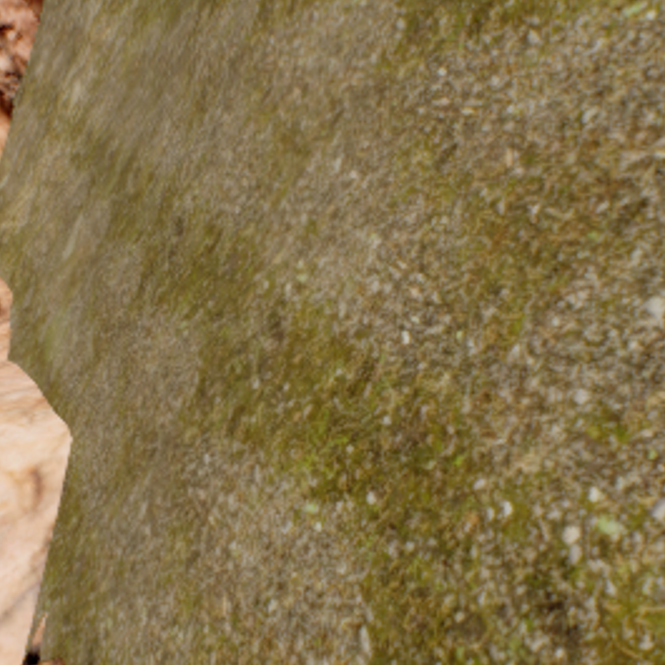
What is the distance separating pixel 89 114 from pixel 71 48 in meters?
4.40

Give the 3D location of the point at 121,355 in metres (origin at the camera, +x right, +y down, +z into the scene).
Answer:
(-2.37, 0.25, 8.63)

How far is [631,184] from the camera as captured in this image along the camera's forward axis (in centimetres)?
397

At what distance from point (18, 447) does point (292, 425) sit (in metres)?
5.49

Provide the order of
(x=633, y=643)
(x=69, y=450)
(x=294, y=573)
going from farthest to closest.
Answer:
(x=69, y=450)
(x=294, y=573)
(x=633, y=643)

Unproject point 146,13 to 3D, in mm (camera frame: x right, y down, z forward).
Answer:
(-3791, -6377, 15863)

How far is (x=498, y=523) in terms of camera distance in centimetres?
373

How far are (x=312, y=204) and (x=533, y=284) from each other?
243 centimetres

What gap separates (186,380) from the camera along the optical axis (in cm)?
666

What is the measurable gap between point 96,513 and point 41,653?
1455 mm

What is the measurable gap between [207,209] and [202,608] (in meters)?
4.13

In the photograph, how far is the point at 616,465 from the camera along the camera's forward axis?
343 cm

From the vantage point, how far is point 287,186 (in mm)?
6608

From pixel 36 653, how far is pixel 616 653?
237 inches

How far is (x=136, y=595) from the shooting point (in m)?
5.85

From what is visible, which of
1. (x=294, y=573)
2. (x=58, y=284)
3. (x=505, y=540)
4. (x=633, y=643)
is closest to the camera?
(x=633, y=643)

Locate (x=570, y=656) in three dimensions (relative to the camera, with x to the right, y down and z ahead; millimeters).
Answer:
(864, 1226, 3214)

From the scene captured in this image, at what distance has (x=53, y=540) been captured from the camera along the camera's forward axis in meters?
8.27

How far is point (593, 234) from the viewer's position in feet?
13.1

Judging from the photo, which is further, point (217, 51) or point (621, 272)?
point (217, 51)

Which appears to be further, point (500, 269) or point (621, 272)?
point (500, 269)

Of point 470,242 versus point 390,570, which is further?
point 470,242

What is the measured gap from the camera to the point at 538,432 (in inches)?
148
